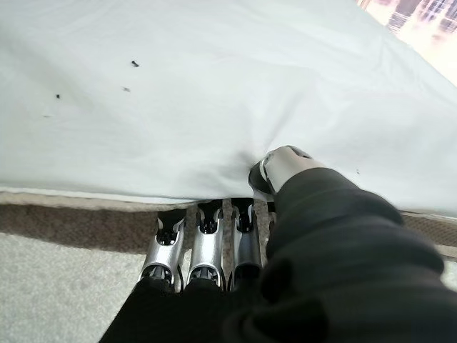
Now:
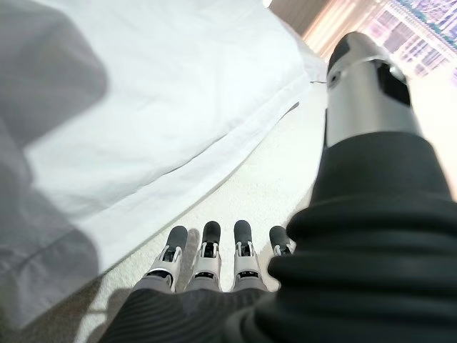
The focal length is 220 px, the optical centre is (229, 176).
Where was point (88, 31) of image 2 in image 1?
[21, 23]
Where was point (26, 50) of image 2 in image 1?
out of view
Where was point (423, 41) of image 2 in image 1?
out of view
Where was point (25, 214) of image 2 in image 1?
out of view
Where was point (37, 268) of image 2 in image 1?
out of view
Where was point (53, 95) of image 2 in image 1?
out of view
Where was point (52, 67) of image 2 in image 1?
out of view
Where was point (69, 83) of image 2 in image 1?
out of view
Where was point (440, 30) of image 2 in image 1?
out of view
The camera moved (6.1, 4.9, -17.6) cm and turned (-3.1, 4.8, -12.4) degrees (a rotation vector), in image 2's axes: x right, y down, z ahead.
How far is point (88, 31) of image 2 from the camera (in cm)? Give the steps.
In image 1: (21, 23)
Lens distortion: too large to triangulate
Depth by eye ~ 32.7 cm
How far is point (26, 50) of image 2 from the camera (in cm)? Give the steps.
In image 1: out of view, so can't triangulate
Depth by eye ~ 28.1 cm
